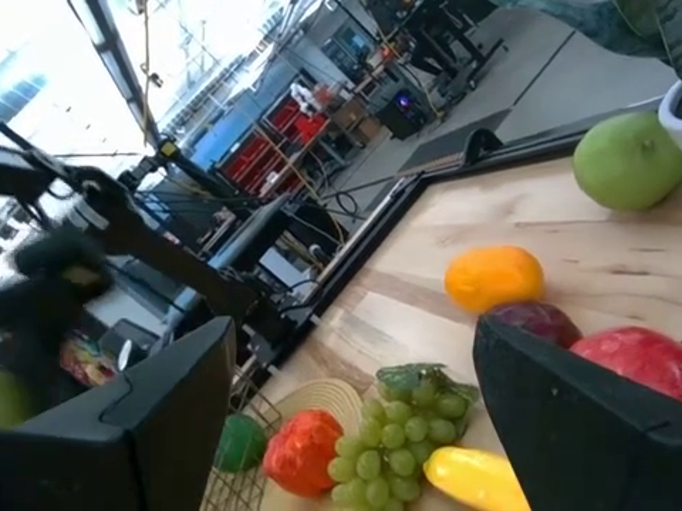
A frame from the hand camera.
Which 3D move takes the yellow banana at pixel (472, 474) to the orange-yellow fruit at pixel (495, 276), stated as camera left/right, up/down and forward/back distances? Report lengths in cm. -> right: 5.3cm, then up: 11.1cm, then forward: 10.4cm
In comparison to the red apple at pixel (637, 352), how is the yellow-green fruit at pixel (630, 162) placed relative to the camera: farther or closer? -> farther
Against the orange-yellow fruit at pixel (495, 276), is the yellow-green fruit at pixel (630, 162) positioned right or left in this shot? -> right
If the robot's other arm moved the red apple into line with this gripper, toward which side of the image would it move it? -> left
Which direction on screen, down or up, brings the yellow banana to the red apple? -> up
